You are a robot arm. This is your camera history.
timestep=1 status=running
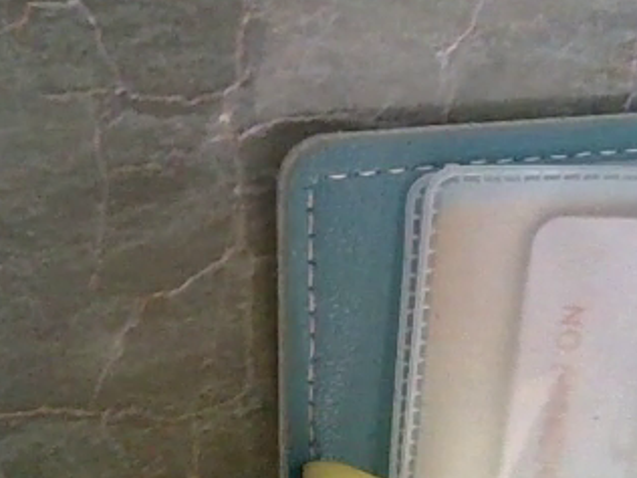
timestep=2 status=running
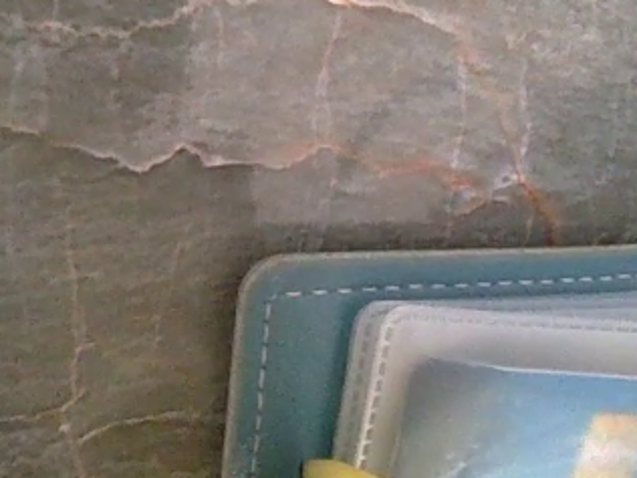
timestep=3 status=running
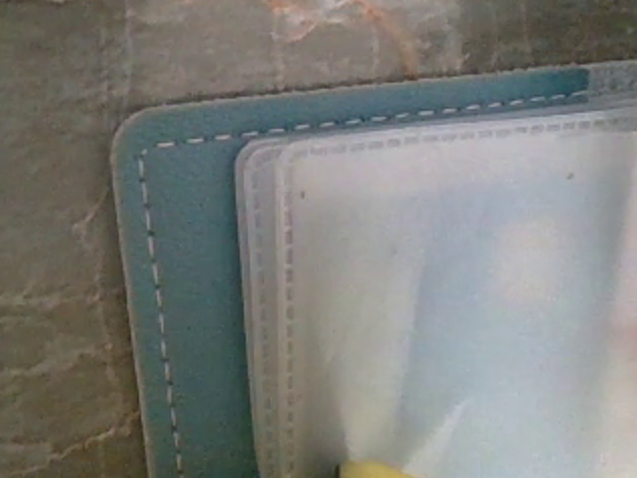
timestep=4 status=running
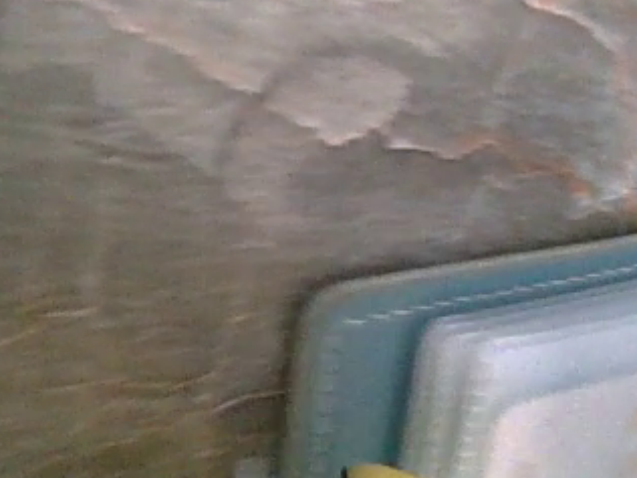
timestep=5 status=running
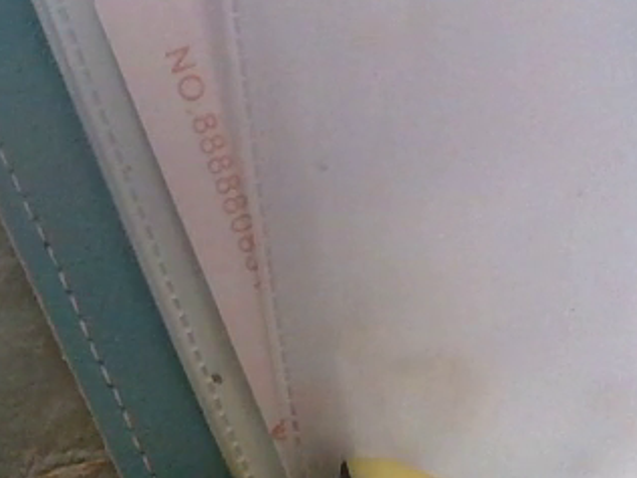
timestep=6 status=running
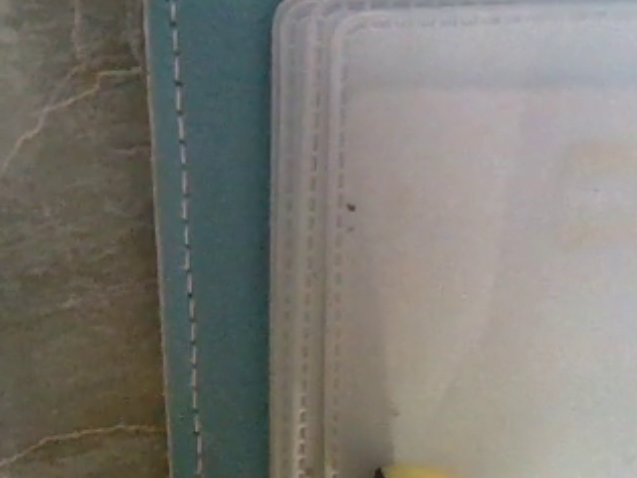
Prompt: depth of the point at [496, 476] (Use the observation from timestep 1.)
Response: 9.4 centimetres

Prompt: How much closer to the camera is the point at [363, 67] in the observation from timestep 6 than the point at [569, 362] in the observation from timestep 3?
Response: 2.2 centimetres

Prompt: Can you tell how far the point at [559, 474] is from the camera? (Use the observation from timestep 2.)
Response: 10.4 centimetres

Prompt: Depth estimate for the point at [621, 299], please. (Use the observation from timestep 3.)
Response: 9.8 centimetres

